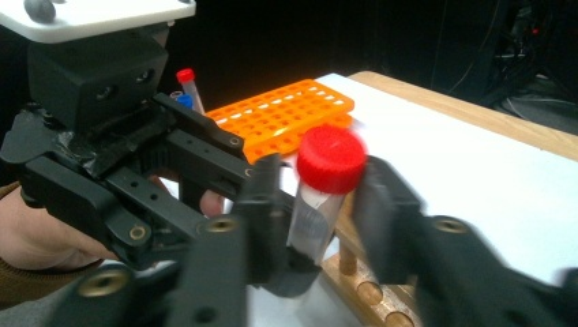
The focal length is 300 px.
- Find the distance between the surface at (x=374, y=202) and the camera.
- 7.8cm
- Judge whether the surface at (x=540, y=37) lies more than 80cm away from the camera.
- yes
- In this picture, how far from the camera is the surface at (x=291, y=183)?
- 36.8cm
